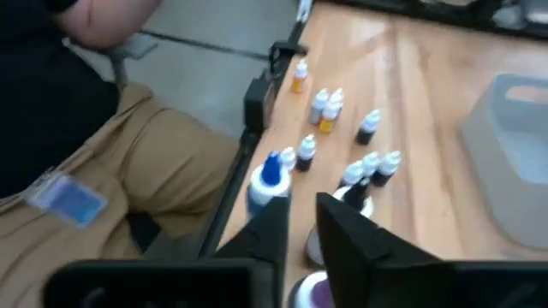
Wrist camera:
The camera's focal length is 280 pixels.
Seen from behind a backlit sign showing this photo, does the small dark food coloring bottle seen at <390, 162> appear to the right or left of the blue-tipped bottle seen at <269, 186>?
A: left
B: right
A
If the blue-tipped bottle seen at <269, 186> were pushed sideways until it fit snugly against the small dark food coloring bottle seen at <390, 162>, which way would it travel in the photo, left or right?
A: right
B: left
A
If a fog effect that thickens with distance were added to this image, which of the small dark food coloring bottle seen at <390, 162> or the blue-tipped bottle seen at <269, 186> would stay more clearly visible?
A: the small dark food coloring bottle
B: the blue-tipped bottle
B
If a depth image from this camera shows near things brighter, would the blue-tipped bottle seen at <269, 186> appear darker than the small dark food coloring bottle seen at <390, 162>?
A: no
B: yes
A
